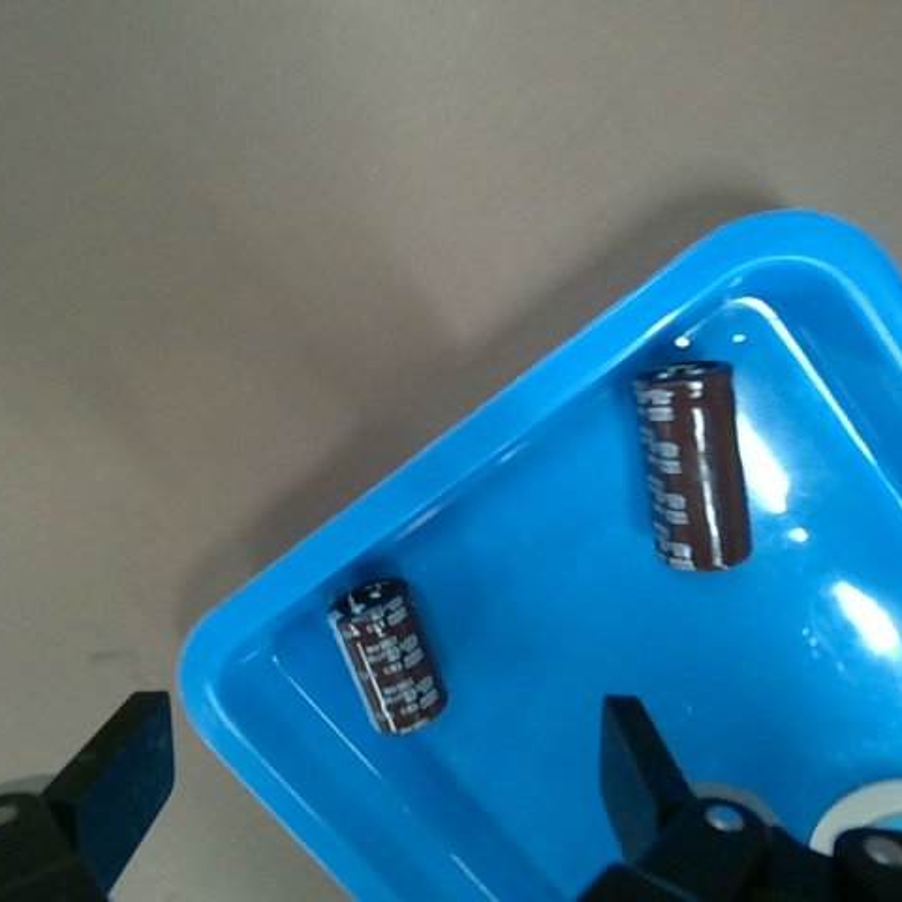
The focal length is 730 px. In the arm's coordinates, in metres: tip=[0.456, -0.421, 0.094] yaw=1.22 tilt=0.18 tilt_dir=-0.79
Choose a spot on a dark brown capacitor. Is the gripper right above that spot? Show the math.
Dark brown capacitor: at (683, 399)
Going straight down, the gripper lands at: (424, 563)
Offset right in the image ≈ 0.079 m
Offset up in the image ≈ 0.064 m
Image right, in the arm's axes = (cos(yaw), sin(yaw)) = (cos(1.22), sin(1.22)) = (0.344, 0.939)
Image up, in the arm's axes = (-sin(yaw), cos(yaw)) = (-0.939, 0.344)
Move = offset right * image right + offset up * image up = 0.079 * (0.344, 0.939) + 0.064 * (-0.939, 0.344) = (-0.033, 0.096) m
Target = tip + move = (0.456, -0.421) + (-0.033, 0.096) = (0.423, -0.325) m
Distance to move = sqrt((-0.033)^2 + 0.096^2) = 0.102 m
Lined up (within 0.02 m)? 0.102 >= 0.02, so no
